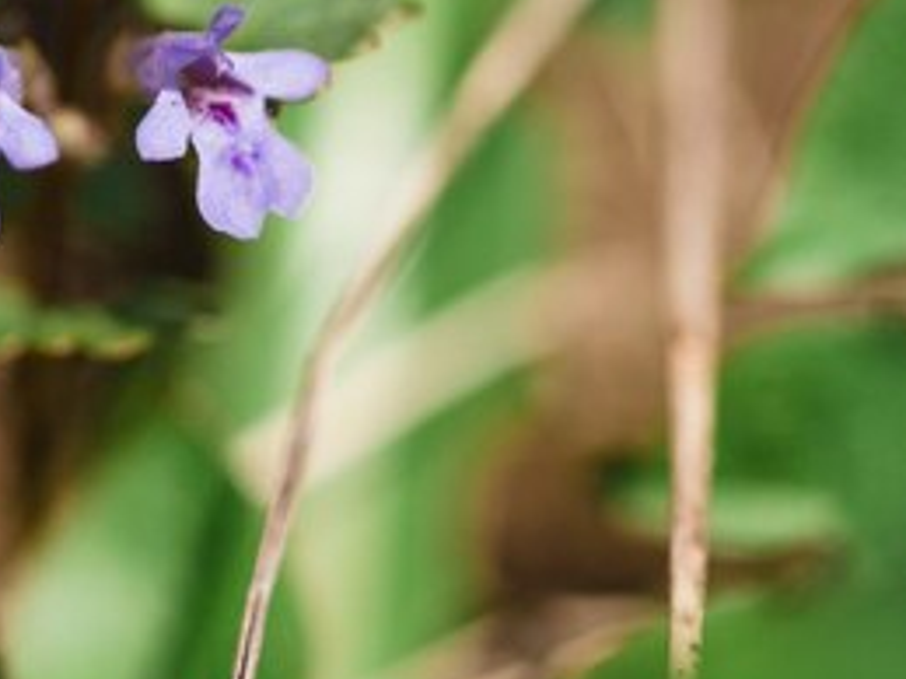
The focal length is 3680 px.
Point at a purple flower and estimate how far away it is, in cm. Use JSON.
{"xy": [229, 120], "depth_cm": 24.4}
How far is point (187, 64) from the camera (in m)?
0.245
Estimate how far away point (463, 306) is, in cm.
33.4
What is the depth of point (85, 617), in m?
0.290
